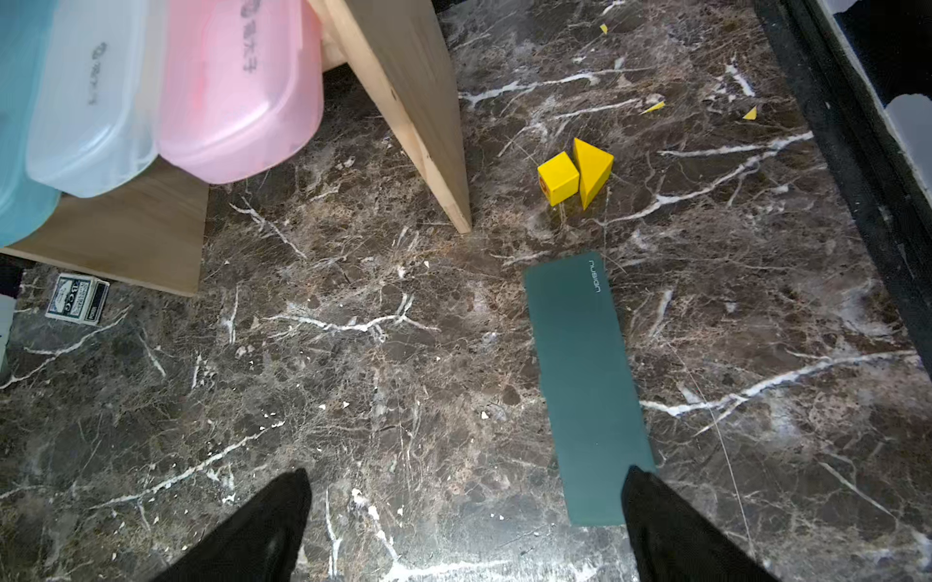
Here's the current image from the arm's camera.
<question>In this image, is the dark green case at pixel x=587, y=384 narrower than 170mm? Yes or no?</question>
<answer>Yes</answer>
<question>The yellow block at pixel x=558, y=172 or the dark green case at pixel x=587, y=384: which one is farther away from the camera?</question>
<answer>I think the yellow block.</answer>
